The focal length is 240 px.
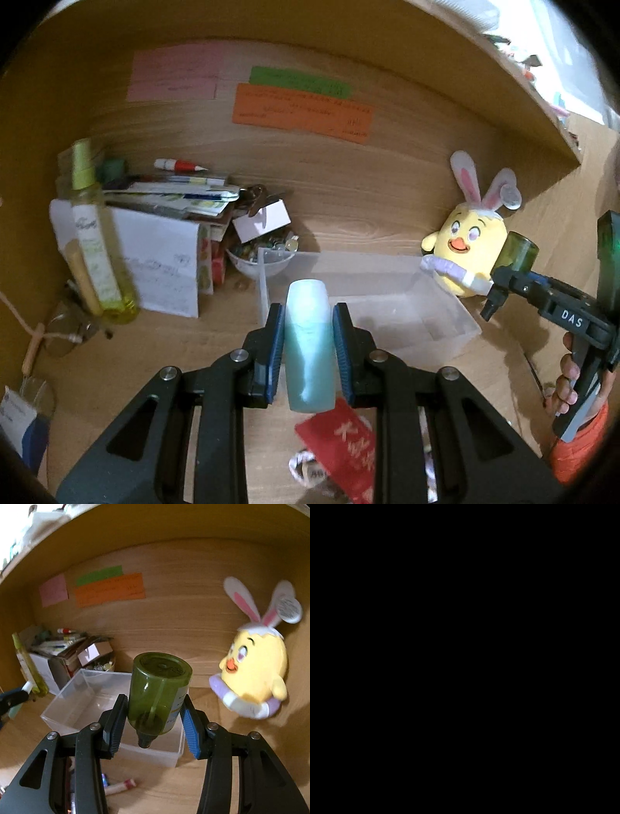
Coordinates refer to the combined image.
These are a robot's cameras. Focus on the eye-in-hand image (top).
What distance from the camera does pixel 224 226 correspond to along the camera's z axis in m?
0.284

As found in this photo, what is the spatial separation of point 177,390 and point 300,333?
0.062 meters

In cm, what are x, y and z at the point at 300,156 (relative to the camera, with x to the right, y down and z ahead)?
(-1.5, -14.6, 34.4)

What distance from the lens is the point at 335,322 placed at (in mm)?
111

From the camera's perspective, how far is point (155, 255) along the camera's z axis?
0.719 feet

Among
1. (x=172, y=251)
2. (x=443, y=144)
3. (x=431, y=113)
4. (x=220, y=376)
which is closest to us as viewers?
(x=220, y=376)

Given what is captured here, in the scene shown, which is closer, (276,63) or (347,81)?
(276,63)

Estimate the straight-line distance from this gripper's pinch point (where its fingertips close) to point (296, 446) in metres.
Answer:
0.152

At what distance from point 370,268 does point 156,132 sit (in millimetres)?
385

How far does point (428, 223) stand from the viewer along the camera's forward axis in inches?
18.13

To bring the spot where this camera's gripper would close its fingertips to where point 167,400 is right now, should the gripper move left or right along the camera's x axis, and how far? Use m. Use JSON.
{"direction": "left", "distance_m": 0.043}

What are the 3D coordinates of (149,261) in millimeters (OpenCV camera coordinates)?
(-180, 11, 222)

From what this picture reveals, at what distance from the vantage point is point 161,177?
0.921ft

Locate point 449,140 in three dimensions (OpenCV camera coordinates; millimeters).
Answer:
(264, -210, 360)

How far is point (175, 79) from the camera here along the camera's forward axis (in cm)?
23.4

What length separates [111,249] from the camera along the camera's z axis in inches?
7.51

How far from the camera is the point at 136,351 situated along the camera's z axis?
20.3 centimetres

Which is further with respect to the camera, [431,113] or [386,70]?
[431,113]

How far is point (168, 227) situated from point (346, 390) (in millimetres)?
214

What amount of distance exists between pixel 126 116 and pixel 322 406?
0.425 meters

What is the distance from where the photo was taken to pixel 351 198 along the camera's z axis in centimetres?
40.0

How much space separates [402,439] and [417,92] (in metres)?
0.438

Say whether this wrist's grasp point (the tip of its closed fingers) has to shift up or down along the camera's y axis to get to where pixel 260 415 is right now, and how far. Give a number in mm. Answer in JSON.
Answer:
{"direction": "down", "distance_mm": 126}

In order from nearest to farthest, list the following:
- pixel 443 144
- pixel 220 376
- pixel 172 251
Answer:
1. pixel 220 376
2. pixel 172 251
3. pixel 443 144

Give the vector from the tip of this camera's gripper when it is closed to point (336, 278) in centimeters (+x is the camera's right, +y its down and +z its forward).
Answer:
(3.8, 0.3, 20.7)

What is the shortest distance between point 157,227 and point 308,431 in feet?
0.766
